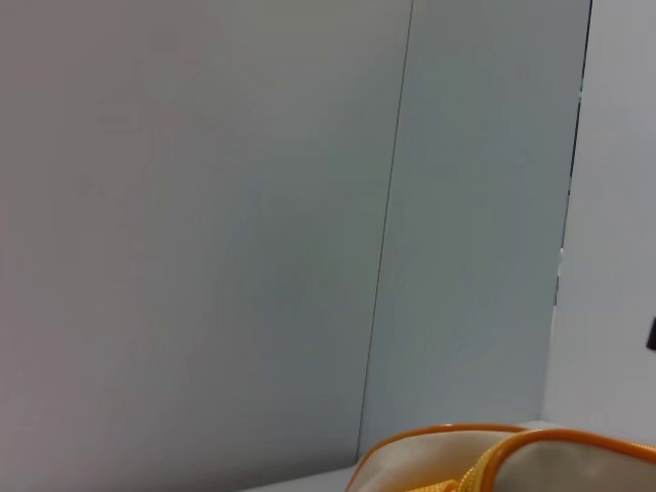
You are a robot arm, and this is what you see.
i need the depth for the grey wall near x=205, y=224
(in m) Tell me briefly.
Measured from the camera, the grey wall near x=205, y=224 is 0.506m away.
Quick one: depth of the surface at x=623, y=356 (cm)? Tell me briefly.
Measured from the camera, the surface at x=623, y=356 is 85.5cm away.
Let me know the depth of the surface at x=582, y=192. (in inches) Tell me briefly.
The z-distance from the camera to the surface at x=582, y=192 is 36.0in.
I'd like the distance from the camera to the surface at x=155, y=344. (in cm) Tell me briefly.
The camera sees the surface at x=155, y=344 at a depth of 48.5cm.
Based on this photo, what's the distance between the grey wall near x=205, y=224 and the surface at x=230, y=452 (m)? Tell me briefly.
Straight-line distance, the grey wall near x=205, y=224 to the surface at x=230, y=452: 0.195m.
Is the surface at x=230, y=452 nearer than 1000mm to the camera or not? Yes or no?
Yes.
